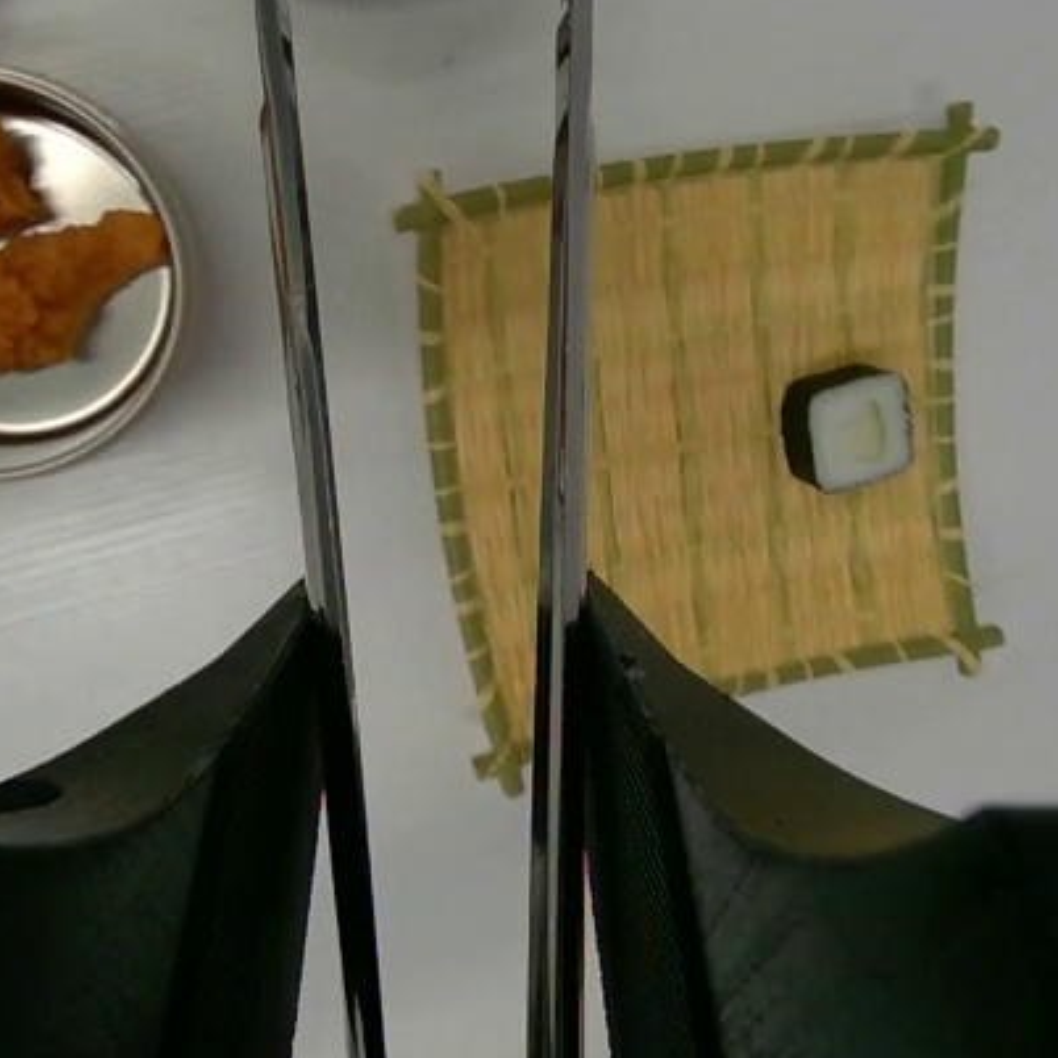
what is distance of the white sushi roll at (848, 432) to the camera About 14.9 inches
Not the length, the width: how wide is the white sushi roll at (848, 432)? About 1.8 inches
